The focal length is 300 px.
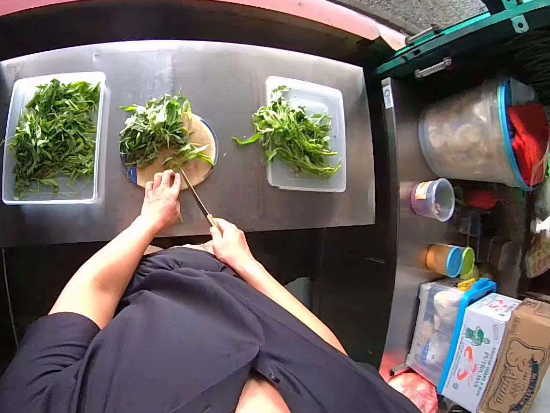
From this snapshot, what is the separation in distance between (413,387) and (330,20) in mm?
1499

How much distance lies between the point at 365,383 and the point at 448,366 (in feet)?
3.102

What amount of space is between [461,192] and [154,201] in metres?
1.209

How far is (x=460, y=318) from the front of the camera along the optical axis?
2.875ft

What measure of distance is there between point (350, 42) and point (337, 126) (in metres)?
0.583

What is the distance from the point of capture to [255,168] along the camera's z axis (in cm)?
87.1

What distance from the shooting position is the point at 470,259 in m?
1.094

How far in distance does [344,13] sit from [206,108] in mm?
718

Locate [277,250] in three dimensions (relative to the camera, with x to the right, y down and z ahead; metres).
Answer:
(0.018, 0.248, 1.680)

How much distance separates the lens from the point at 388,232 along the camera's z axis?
1.110 meters

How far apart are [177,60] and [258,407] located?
0.864 m

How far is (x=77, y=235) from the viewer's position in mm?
736

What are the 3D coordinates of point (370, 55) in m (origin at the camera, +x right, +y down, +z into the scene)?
(0.493, -0.727, 1.262)

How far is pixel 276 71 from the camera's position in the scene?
0.932 m

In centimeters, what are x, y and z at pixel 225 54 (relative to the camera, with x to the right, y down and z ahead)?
(-13.5, -48.4, 84.8)

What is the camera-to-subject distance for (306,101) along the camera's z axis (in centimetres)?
91.2

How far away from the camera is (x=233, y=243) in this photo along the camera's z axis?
62.2 cm

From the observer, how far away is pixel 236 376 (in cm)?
20.4
